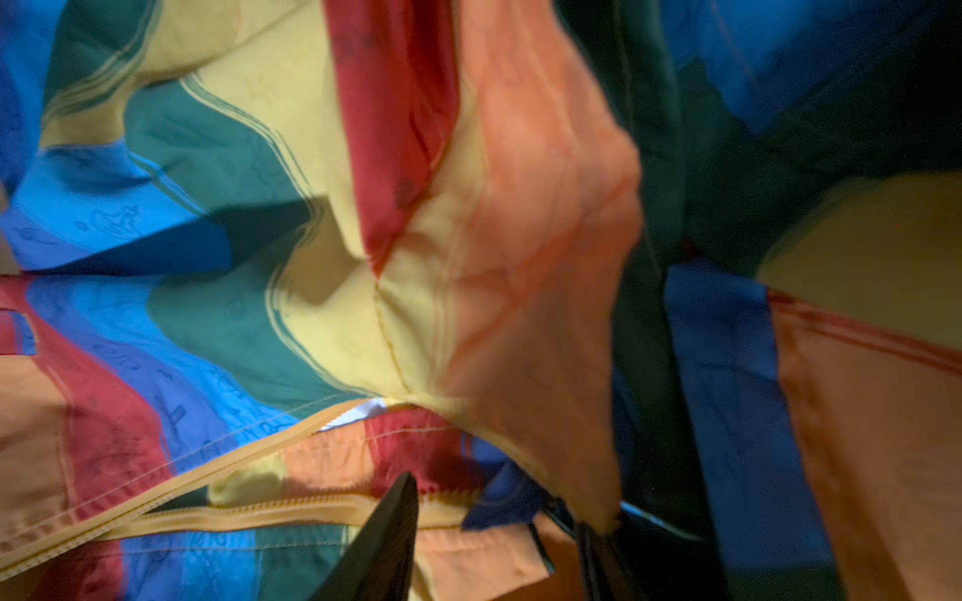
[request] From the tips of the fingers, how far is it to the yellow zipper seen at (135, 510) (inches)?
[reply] 8.1 inches
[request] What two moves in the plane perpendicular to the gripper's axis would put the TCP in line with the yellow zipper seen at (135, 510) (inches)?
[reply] left by 7.1 inches, then down by 3.2 inches
